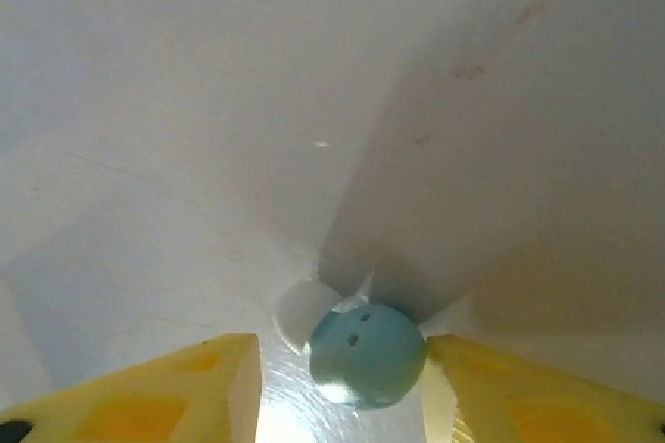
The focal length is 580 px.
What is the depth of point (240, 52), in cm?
8.3
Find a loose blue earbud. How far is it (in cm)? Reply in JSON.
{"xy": [367, 355], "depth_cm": 8.5}
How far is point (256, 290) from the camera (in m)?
0.114
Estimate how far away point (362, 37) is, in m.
0.070
